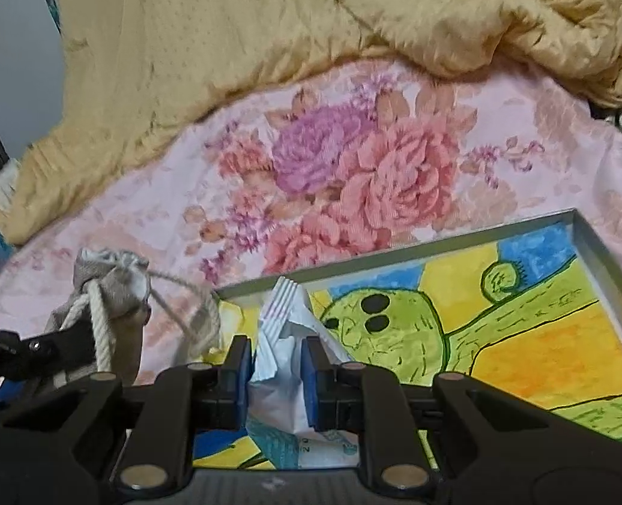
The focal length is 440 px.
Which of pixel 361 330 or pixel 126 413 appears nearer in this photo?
pixel 126 413

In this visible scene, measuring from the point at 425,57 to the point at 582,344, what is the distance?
35.8 centimetres

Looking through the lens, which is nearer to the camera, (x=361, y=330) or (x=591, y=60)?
(x=361, y=330)

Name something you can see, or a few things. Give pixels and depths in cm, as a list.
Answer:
- white tissue pack (283, 334): 13.2 cm
- shallow grey-rimmed tray (560, 348): 26.6 cm
- floral pink bedcover (366, 166): 49.3 cm

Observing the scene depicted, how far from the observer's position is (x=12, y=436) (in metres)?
0.06

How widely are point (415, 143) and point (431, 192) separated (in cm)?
6.9

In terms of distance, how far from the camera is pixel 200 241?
490 millimetres

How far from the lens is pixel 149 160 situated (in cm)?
62.8

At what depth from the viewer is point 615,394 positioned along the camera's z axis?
0.22 m

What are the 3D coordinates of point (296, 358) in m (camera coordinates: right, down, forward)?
(-0.004, 0.032, 0.130)

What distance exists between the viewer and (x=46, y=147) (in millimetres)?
704

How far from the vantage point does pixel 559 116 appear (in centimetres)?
41.6

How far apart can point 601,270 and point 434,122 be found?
0.26m

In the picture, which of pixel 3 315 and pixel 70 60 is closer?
pixel 3 315

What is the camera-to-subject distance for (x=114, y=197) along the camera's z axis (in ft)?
1.90

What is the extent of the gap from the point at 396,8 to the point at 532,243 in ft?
1.12

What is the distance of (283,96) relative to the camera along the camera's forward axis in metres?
0.57

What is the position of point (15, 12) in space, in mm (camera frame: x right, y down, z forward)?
(-879, -728, 982)
